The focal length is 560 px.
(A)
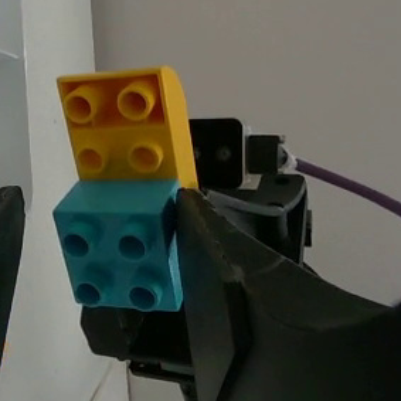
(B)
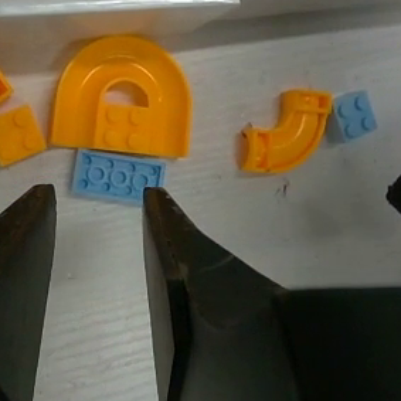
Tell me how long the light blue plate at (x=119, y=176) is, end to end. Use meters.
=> 0.032 m
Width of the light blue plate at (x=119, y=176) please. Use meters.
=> 0.016 m
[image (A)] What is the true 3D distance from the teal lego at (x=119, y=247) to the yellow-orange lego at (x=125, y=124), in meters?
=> 0.035 m
